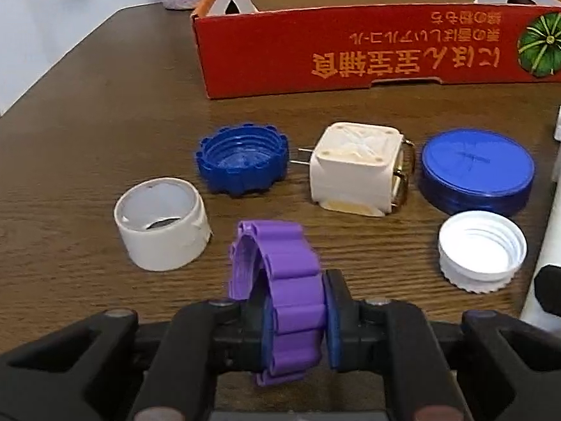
I'm about to grab the cream cube-shaped charger plug. How wide is it? Report lengths in cm. Answer: 5.0
Please tell me the depth of the round blue lid at pixel (468, 161) as seen from the camera. Report lengths in cm. Answer: 25.4
Please tell me the depth of the cream cube-shaped charger plug as seen from the camera. Report lengths in cm. Answer: 23.5
